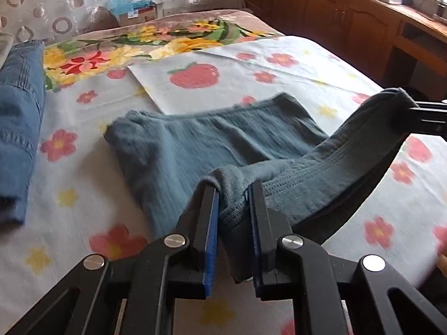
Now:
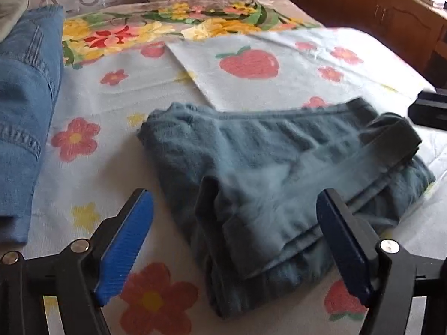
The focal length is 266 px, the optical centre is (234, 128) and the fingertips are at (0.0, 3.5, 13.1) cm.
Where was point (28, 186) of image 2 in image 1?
[25, 178]
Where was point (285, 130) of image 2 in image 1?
[216, 124]
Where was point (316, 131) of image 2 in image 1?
[243, 122]
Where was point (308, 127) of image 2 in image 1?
[236, 120]
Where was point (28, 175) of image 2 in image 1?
[25, 168]
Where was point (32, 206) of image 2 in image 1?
[28, 195]
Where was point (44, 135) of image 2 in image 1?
[35, 142]
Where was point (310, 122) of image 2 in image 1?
[238, 116]
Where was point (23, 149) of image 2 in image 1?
[22, 149]
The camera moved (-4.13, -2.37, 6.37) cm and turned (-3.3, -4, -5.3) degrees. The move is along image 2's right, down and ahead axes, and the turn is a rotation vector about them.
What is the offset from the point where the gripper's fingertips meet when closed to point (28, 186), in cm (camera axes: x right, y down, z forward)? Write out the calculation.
Match in image 1: (25, 178)
Lens distortion: too large to triangulate
Depth by eye ≈ 14.0 cm
Right of the camera ≈ -14.2 cm
Down from the camera ≈ 4.0 cm
From the fingertips = (right, down, depth) − fingertips = (-14.2, 4.0, 14.0) − (0.0, 3.5, 13.1) = (-14.2, 0.5, 0.9) cm
Would closing now pinch that exact spot? no
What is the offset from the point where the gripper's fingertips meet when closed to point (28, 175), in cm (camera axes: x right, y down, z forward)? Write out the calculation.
Match in image 1: (25, 168)
Lens distortion: too large to triangulate
Depth by eye ≈ 14.2 cm
Right of the camera ≈ -14.3 cm
Down from the camera ≈ 3.3 cm
From the fingertips = (right, down, depth) − fingertips = (-14.3, 3.3, 14.2) − (0.0, 3.5, 13.1) = (-14.3, -0.2, 1.1) cm
Would closing now pinch that exact spot? no
